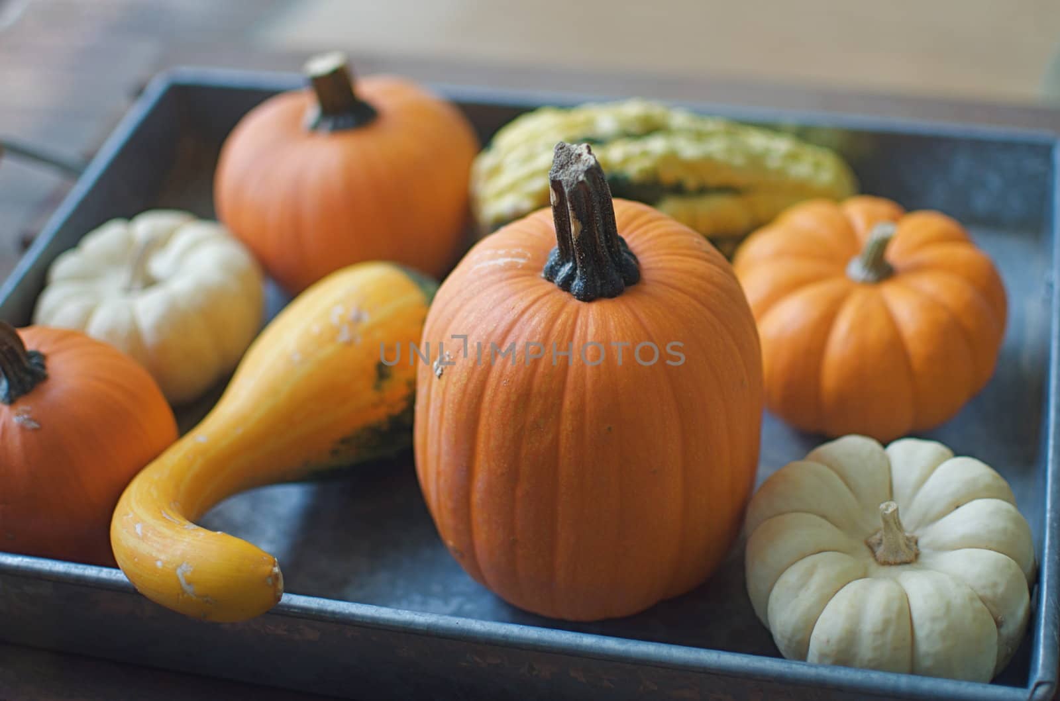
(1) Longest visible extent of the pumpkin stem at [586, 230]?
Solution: 1.8 inches
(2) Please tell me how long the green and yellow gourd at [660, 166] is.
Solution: 5.7 inches
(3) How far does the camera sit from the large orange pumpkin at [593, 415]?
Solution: 17.6 inches
